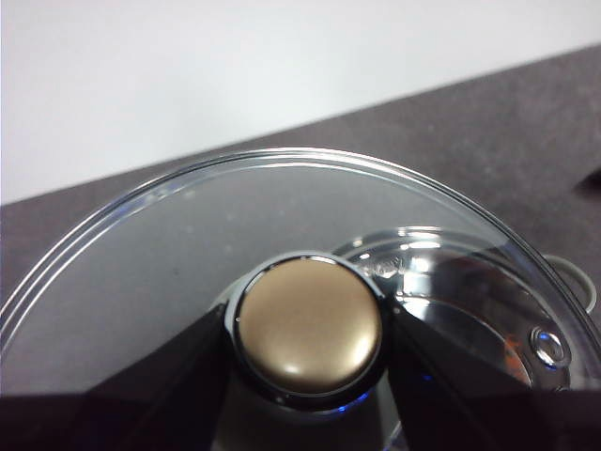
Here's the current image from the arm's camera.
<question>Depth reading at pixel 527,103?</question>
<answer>around 862 mm</answer>
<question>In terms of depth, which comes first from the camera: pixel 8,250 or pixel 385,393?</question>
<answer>pixel 385,393</answer>
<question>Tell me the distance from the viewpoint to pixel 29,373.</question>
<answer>around 161 mm</answer>
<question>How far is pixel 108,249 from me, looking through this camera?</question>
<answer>around 177 mm</answer>
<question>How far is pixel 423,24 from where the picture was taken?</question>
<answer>around 799 mm</answer>
